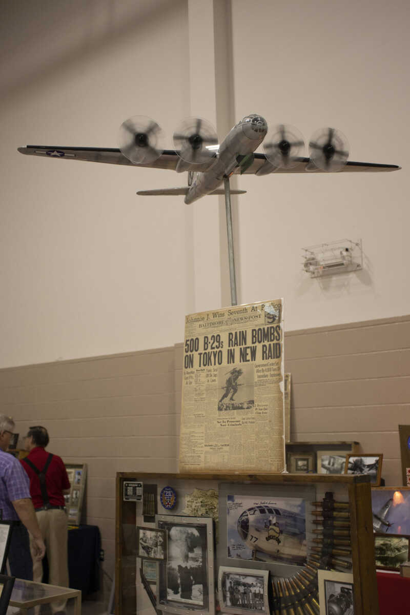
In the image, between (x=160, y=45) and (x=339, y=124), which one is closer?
(x=339, y=124)

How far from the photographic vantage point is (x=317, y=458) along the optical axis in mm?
4391

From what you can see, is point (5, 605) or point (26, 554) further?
point (26, 554)

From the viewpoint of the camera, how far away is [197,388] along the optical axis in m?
2.28

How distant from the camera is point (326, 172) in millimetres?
3240

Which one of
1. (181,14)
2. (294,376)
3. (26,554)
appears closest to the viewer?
(26,554)

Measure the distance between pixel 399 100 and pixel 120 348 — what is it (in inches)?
139

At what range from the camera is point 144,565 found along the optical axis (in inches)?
87.8

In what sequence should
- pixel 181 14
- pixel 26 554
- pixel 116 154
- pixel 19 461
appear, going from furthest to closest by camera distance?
pixel 181 14 → pixel 19 461 → pixel 26 554 → pixel 116 154

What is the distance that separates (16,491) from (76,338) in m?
3.41

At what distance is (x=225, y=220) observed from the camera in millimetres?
5496

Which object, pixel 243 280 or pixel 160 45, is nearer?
pixel 243 280

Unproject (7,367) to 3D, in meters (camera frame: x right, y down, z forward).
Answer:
(-2.44, 0.74, 7.29)

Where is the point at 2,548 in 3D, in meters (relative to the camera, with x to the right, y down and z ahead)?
(-0.79, 0.94, 2.29)

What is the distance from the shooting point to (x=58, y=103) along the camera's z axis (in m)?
7.37

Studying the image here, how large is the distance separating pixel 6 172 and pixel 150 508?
659cm

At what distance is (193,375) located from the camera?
2.31m

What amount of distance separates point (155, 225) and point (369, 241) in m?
2.38

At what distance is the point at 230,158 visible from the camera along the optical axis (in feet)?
8.46

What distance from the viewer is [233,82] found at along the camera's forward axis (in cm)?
569

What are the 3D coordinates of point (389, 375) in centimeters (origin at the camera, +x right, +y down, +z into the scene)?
(132, 49, 421)

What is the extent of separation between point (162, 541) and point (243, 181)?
3.91 metres

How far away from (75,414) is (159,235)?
6.94 feet
